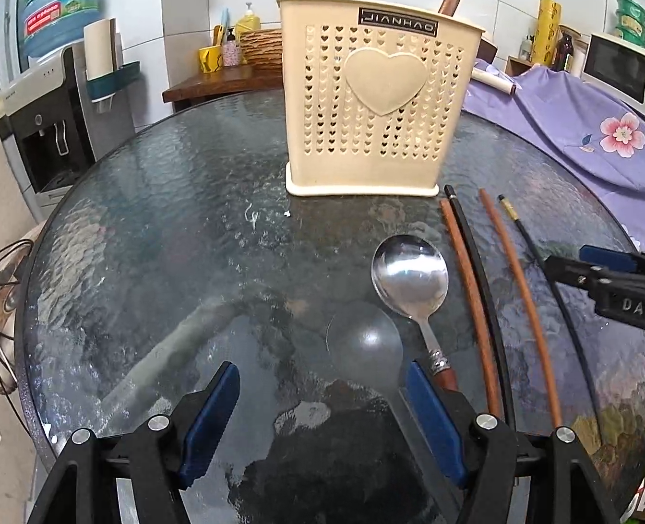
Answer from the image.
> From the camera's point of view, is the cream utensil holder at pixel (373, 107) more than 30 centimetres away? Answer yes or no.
no
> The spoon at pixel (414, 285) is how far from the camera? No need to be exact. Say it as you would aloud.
fifteen centimetres
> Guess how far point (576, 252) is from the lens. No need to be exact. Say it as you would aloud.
twenty-one centimetres
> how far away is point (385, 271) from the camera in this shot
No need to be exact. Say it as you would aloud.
fifteen centimetres
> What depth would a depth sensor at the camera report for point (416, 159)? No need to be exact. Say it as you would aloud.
twenty-two centimetres
